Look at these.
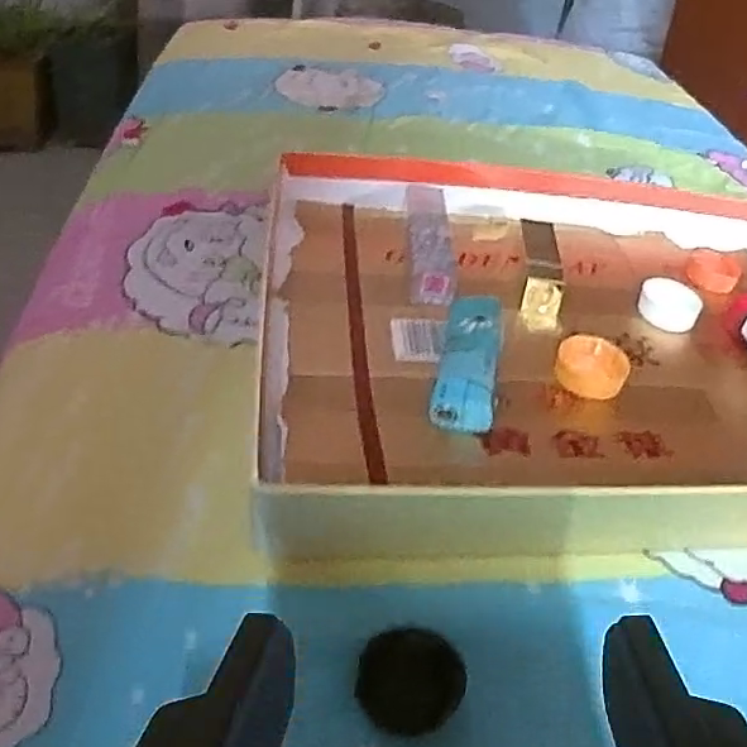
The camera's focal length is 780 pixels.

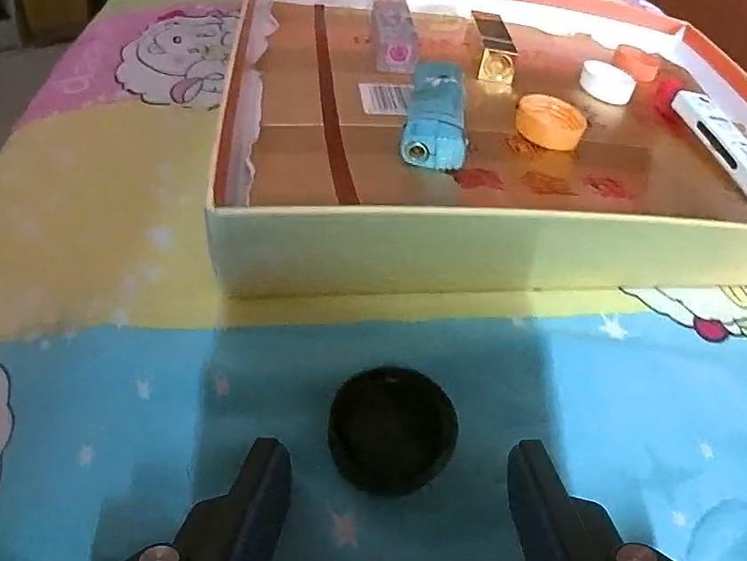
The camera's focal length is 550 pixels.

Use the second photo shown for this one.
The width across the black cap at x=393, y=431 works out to 30 millimeters.
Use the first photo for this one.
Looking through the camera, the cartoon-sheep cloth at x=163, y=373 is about 291 millimeters away.
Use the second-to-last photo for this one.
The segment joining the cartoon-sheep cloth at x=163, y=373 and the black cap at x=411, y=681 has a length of 160 millimeters.
